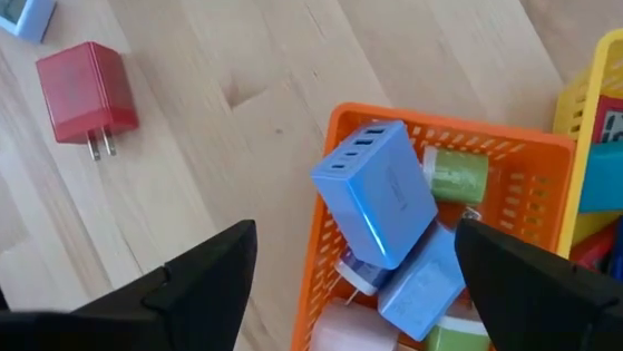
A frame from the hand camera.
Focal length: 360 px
Operator: Identify the one closer to the camera: the spot at [397, 145] or the spot at [531, 70].
Robot: spot at [397, 145]
Operator: Guess how far the orange bin at [495, 143] is from the lens. Answer in cm. Just the number.
Robot: 17.1
Operator: Let me know the depth of the spot at [352, 315]. Answer in cm. Just the number.
Robot: 19.8
